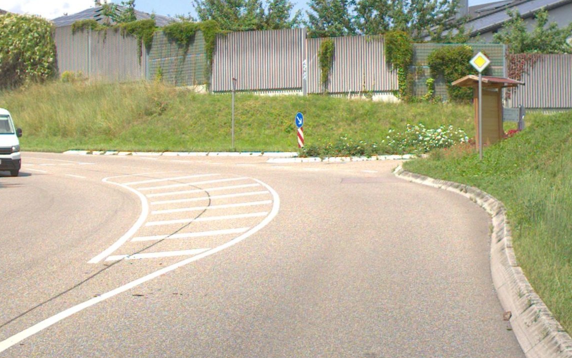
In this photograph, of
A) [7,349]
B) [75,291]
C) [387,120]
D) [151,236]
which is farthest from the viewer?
[387,120]

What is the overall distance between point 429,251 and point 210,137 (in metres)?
57.6

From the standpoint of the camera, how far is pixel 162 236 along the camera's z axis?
2450cm

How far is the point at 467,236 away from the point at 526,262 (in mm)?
6536

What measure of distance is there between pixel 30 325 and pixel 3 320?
35 cm

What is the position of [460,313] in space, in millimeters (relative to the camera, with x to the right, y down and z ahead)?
(1492, 1140, 14690)

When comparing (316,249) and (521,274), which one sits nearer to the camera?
(521,274)

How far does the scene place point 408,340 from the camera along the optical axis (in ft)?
42.4

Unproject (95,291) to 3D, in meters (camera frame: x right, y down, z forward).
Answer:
(-1.80, 1.05, 16.17)

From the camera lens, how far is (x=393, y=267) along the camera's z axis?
19.3m

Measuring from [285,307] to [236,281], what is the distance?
2.57m

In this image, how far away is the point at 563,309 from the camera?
527 inches

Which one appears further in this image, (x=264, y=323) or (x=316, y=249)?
(x=316, y=249)

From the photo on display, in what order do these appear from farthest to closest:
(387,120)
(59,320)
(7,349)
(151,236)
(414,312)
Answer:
(387,120), (151,236), (414,312), (59,320), (7,349)

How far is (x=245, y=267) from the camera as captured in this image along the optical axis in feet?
62.6

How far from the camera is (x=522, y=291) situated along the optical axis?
16.0 metres

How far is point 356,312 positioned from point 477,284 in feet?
10.3

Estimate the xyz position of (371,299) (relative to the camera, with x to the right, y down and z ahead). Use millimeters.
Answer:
(785, 1095, 15676)

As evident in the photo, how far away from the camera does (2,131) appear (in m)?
57.0

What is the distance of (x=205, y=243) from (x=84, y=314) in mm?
8958

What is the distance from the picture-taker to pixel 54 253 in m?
20.9

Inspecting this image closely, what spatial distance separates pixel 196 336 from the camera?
499 inches

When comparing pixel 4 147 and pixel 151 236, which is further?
pixel 4 147
